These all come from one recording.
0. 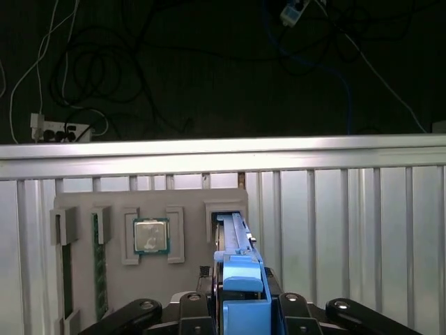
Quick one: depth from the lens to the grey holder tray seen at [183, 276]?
11.7 in or so.
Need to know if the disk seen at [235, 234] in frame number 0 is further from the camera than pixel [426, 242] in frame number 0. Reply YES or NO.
NO
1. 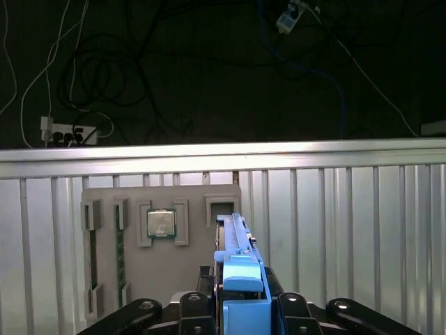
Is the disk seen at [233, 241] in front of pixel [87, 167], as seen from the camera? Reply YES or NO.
YES
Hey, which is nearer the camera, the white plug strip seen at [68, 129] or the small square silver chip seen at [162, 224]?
The small square silver chip is nearer the lens.
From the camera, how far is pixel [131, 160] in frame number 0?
11.9 in, roughly.
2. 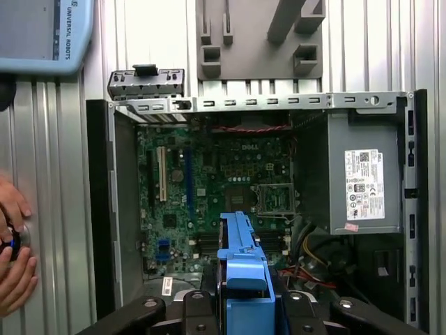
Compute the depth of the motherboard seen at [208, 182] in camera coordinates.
Roughly 17.5 in from the viewpoint.
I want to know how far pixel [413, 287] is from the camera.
The depth is 11.7 in.
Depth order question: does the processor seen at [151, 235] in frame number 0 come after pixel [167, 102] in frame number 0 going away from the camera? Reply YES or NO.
NO
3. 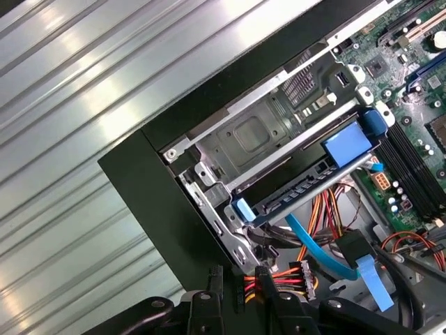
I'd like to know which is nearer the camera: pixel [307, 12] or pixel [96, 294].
Pretty sure it's pixel [307, 12].
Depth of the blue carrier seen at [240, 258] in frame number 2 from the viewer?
Approximately 5.4 in.
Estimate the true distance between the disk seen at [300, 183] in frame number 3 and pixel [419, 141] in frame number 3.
Around 8.9 in.
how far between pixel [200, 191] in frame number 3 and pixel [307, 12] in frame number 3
approx 5.2 in
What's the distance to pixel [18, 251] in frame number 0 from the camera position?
Around 11.7 in.
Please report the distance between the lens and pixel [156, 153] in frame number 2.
About 17.4 in.
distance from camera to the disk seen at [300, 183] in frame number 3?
Looks like 7.6 in.
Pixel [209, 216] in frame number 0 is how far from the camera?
It's 11.0 in away.
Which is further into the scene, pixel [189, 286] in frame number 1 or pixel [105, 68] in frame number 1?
Pixel [105, 68] in frame number 1 is further.
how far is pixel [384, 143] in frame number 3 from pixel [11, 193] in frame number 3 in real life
Just about 18.7 in.
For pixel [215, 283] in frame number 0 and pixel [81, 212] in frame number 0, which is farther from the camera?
It would be pixel [81, 212] in frame number 0.
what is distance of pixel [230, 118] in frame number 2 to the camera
Pixel [230, 118] in frame number 2 sits about 11.9 in away.
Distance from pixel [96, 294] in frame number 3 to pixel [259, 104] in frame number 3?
Just about 12.8 in.
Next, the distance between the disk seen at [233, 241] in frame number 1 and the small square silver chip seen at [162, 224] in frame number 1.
roughly 7.6 in
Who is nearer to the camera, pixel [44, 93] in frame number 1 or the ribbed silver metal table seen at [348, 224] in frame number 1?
The ribbed silver metal table seen at [348, 224] in frame number 1 is the nearer one.
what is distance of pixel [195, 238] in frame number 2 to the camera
Around 17.4 in.
